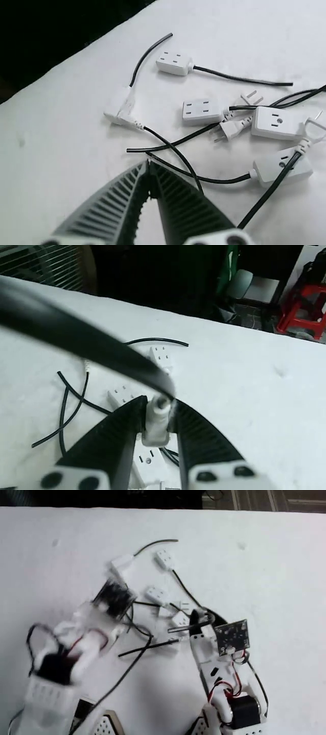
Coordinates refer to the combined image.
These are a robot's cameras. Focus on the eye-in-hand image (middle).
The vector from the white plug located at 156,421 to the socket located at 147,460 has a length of 130mm.
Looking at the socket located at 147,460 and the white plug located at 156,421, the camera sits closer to the white plug.
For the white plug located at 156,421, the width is 12mm.
